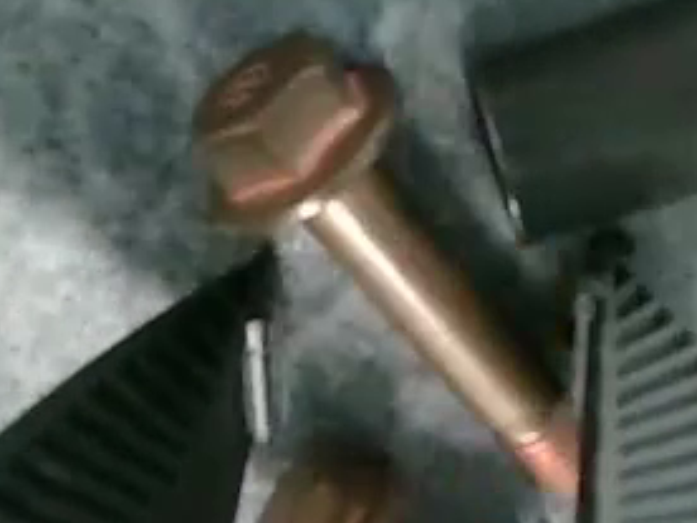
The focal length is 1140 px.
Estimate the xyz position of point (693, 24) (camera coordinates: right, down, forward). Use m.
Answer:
(0.031, -0.021, 0.102)

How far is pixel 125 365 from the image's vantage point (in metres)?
0.10

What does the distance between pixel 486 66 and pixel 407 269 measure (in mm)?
20

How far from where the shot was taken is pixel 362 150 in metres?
0.10

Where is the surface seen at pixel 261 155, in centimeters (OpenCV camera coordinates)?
(-0.8, -0.9, 10.0)

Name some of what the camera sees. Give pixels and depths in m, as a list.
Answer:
- copper hex-head bolt (349,218): 0.106 m

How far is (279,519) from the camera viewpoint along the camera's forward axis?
0.408 feet

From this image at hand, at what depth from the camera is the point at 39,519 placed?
0.09 metres

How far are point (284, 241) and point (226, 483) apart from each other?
0.080ft

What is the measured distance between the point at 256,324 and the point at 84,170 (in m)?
0.02

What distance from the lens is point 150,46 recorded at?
102 millimetres

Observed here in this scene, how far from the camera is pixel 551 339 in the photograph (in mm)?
123

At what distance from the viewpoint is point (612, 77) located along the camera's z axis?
0.10 meters

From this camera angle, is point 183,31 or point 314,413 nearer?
point 183,31

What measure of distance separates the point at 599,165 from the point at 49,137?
0.169 ft

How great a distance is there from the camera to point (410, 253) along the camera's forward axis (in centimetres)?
10.8
